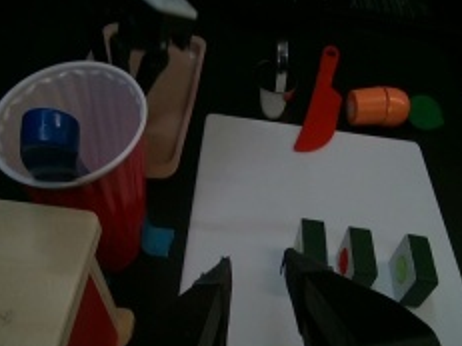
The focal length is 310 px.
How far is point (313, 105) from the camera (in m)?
0.400
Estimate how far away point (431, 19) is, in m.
0.582
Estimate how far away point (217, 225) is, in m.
0.301
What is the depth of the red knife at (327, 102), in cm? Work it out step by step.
Real size ~ 4.1 cm
Endpoints: (311, 97), (341, 106)
Size in the image = sqrt((341 - 311)**2 + (106 - 97)**2) = 31 px
Distance = focal length * real size / size in the image = 310 * 4.1 / 31 = 41.0 cm
